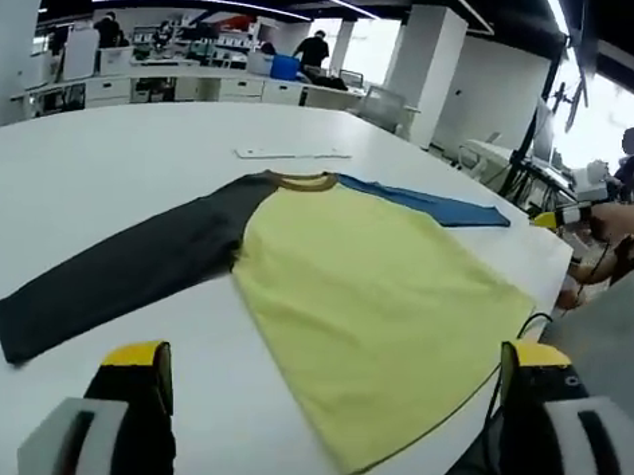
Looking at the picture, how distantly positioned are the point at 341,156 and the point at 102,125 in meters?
0.68

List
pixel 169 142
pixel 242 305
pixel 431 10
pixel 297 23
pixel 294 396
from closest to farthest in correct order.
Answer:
pixel 294 396
pixel 242 305
pixel 169 142
pixel 431 10
pixel 297 23

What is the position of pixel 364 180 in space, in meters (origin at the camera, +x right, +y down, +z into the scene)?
(0.098, -0.118, 0.573)

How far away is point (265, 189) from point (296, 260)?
166mm

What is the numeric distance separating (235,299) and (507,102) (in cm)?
515.9

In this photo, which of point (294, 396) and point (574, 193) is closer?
point (294, 396)

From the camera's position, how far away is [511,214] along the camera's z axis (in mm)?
659

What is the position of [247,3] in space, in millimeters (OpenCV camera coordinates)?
(-1656, -5222, 4618)

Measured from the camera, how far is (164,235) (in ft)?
0.98

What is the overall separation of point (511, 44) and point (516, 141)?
1.79m

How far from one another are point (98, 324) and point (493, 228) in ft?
2.24

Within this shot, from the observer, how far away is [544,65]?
2.82m

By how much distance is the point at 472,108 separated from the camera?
13.349ft

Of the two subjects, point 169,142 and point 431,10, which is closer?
point 169,142

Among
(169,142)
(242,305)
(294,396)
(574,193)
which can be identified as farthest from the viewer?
(574,193)

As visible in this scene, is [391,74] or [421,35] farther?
[391,74]

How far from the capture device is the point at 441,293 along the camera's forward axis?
31.9 centimetres

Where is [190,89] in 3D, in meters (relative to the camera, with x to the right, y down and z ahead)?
(-1.989, -2.250, 3.623)

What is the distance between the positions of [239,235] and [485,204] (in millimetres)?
641

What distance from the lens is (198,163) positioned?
0.48 meters

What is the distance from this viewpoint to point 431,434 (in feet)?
0.56

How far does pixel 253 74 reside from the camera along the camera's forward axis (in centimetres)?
243.9

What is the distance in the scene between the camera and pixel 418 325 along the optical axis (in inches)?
10.63
